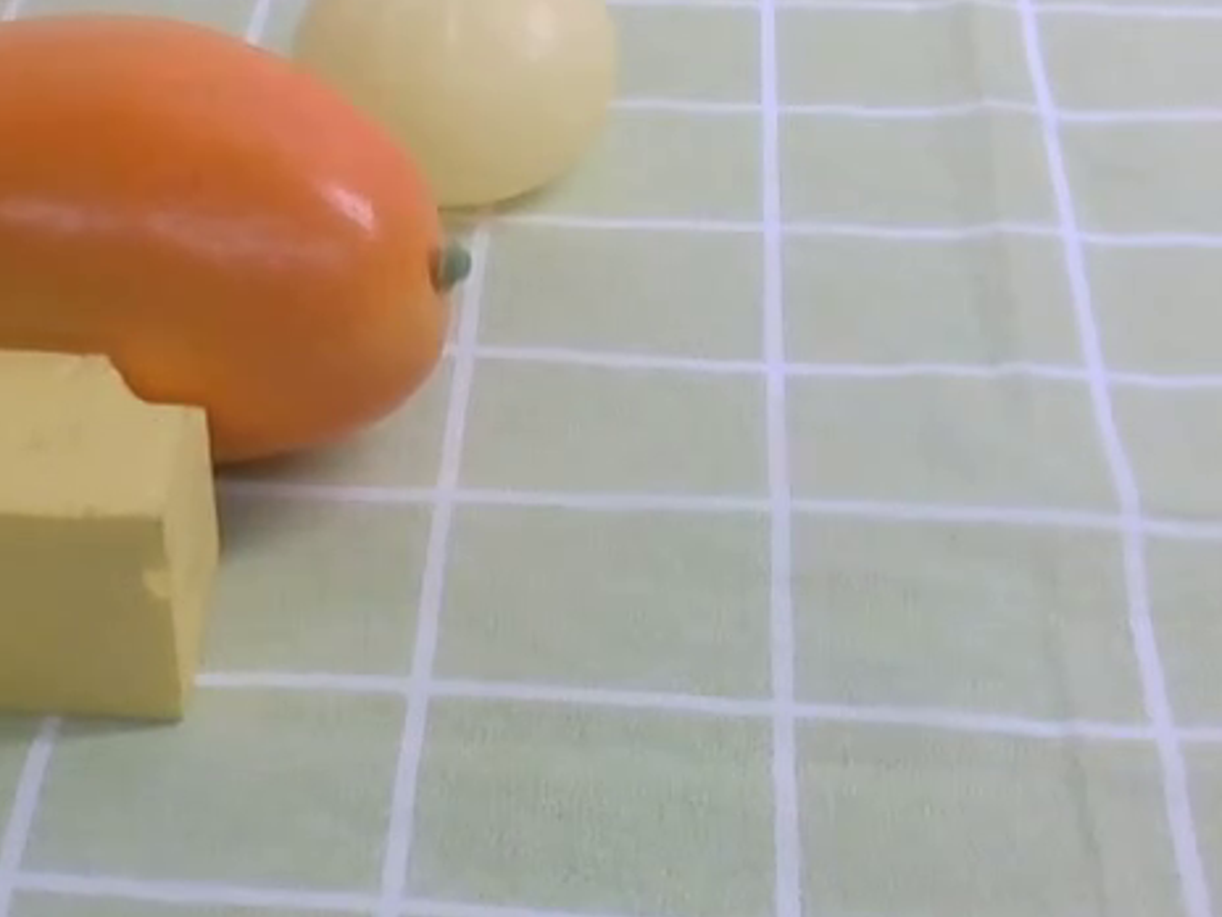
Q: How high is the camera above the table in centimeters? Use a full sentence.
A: The lens's height over the table is 20.9 cm.
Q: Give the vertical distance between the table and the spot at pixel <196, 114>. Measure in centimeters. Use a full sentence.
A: Relative to the table, the height of the spot at pixel <196, 114> is 5.5 cm.
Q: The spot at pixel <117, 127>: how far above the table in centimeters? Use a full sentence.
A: Relative to the table, the height of the spot at pixel <117, 127> is 5.4 cm.
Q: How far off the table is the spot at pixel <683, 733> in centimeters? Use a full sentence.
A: The spot at pixel <683, 733> is 0.0 cm above the table.
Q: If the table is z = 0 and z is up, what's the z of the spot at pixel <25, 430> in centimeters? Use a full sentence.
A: Relative to the table, the height of the spot at pixel <25, 430> is 3.6 cm.
